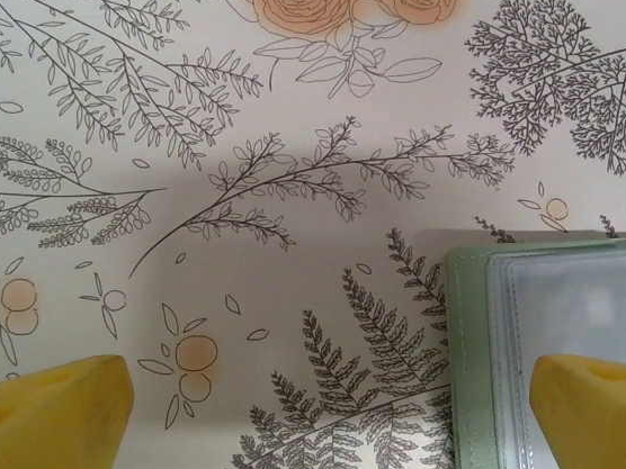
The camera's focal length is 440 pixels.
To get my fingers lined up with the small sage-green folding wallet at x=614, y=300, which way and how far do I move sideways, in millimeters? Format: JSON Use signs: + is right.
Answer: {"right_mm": 87}
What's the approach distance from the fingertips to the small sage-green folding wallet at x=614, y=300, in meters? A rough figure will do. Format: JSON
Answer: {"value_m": 0.04}
